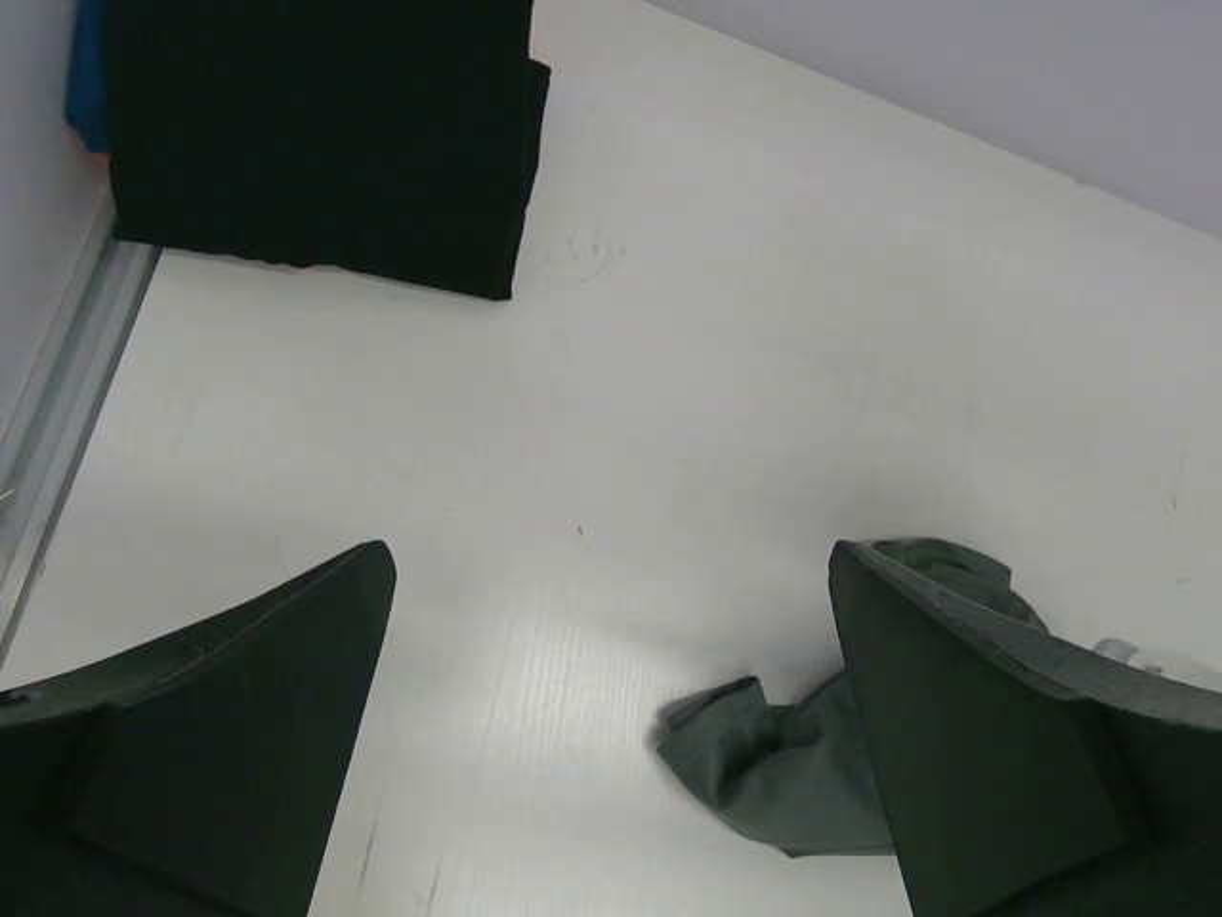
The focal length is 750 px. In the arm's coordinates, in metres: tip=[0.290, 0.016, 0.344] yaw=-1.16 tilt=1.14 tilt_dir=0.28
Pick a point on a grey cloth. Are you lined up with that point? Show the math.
Grey cloth: pixel (783, 774)
Going straight down, the gripper lands at: (467, 620)
Error right in the picture ≈ 0.193 m
Error up in the picture ≈ -0.093 m
Picture right, in the arm's axes = (cos(yaw), sin(yaw)) = (cos(-1.16), sin(-1.16)) = (0.399, -0.917)
Picture up, in the arm's axes = (-sin(yaw), cos(yaw)) = (0.917, 0.399)
Move = error right × picture right + error up × picture up = 0.193 × (0.399, -0.917) + (-0.093) × (0.917, 0.399) = (-0.008, -0.214) m
Goal = tip + move = (0.290, 0.016) + (-0.008, -0.214) = (0.282, -0.198) m
Distance to move = √((-0.008)² + (-0.214)²) = 0.214 m
Lined up (within 0.02 m)? 0.214 ≥ 0.02, so no
